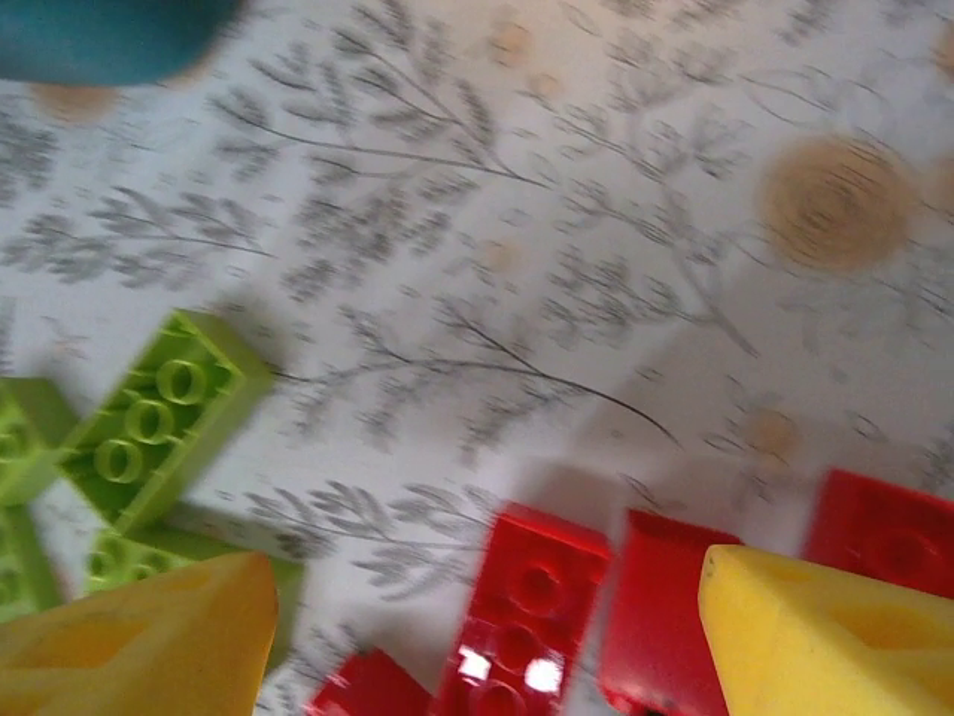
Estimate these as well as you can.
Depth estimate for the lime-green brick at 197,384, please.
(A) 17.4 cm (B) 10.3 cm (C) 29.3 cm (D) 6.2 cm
A
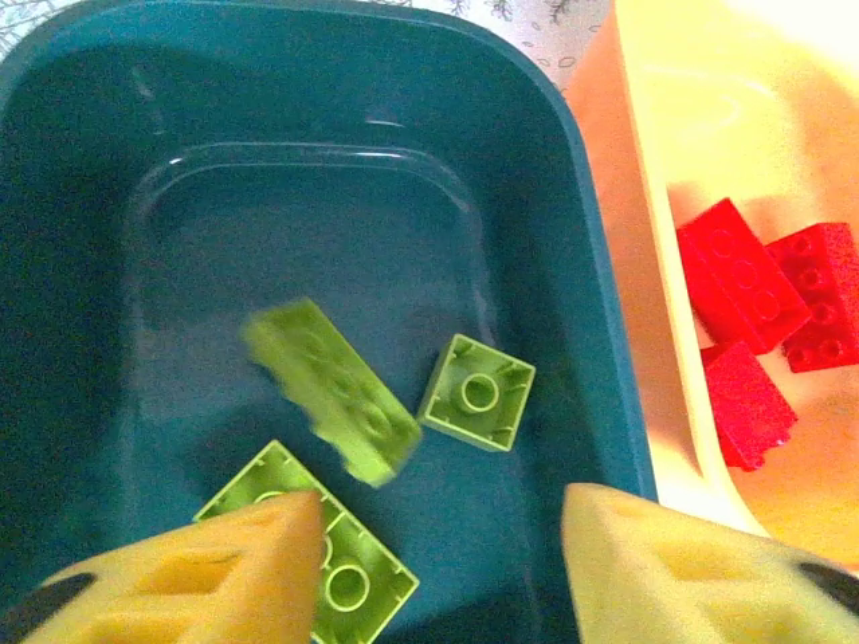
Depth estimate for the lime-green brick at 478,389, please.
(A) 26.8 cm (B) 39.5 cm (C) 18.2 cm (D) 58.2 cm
C
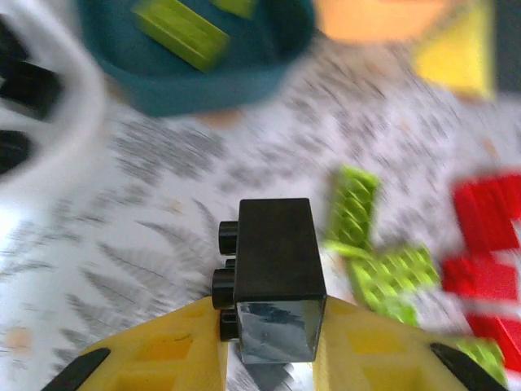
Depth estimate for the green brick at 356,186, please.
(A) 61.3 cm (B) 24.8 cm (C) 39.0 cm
B
